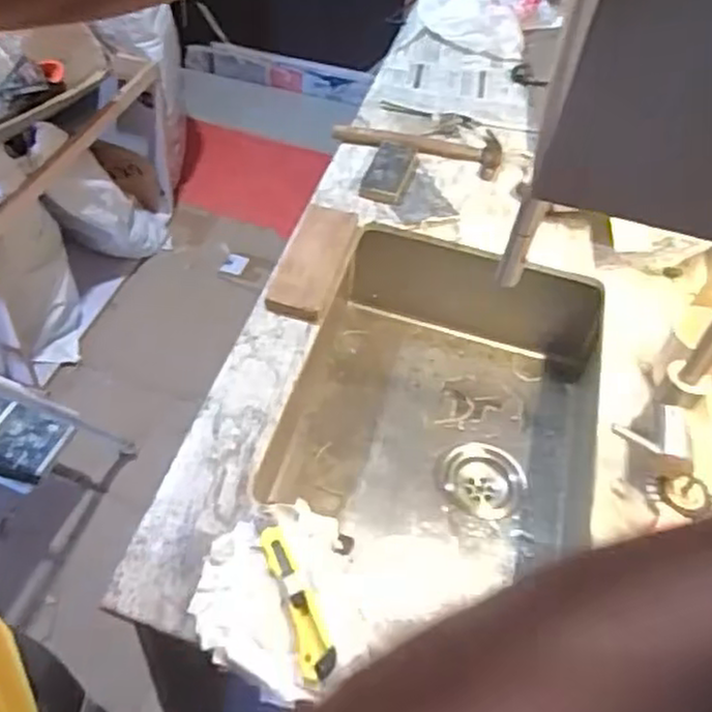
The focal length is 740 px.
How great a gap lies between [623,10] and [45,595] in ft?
5.724

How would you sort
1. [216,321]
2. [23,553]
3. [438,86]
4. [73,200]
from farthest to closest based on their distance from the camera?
[216,321] → [73,200] → [23,553] → [438,86]

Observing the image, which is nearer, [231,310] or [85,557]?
[85,557]

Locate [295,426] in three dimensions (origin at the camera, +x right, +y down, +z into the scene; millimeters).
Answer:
(-98, 107, 1181)

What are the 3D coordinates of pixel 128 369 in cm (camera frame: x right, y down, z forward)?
(-65.9, 3.6, 212.6)

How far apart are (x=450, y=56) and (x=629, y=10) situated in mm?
1371

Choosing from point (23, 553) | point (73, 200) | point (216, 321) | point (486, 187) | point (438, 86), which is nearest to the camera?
point (486, 187)

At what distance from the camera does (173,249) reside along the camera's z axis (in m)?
2.379

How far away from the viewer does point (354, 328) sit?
4.307 feet

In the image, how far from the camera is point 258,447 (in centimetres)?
88.7

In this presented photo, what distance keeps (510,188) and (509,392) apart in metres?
0.338

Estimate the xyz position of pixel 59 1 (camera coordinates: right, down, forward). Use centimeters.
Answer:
(-12.1, -14.5, 28.2)

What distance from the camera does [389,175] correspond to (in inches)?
47.20

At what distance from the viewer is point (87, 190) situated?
1893 millimetres

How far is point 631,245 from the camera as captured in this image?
3.560 feet

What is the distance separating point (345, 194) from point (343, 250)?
175 mm

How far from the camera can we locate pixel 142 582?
774 mm

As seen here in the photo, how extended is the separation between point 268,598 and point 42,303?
4.477 feet

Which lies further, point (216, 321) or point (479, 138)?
point (216, 321)

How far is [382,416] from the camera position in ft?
4.003

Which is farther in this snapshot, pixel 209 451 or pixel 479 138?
pixel 479 138

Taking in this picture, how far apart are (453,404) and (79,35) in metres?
1.312

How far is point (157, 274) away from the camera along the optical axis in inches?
91.91
